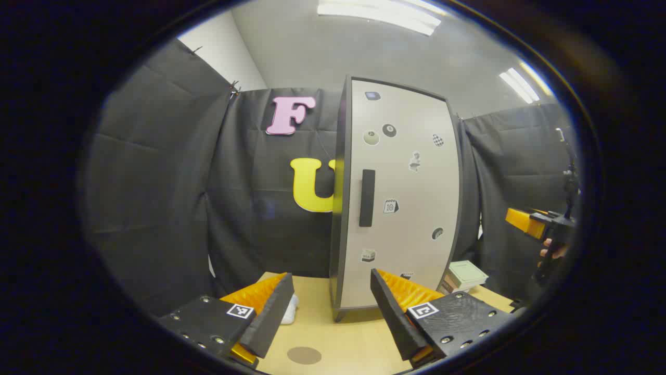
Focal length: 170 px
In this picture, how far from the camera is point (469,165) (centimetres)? Approximately 98.1 centimetres.
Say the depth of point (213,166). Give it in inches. Approximately 31.2 inches.
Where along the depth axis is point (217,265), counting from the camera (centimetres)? Approximately 74.0 centimetres.
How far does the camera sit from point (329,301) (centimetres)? Approximately 58.7 centimetres.
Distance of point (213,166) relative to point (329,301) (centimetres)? Approximately 102.3 centimetres.
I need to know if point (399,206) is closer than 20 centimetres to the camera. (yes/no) No.
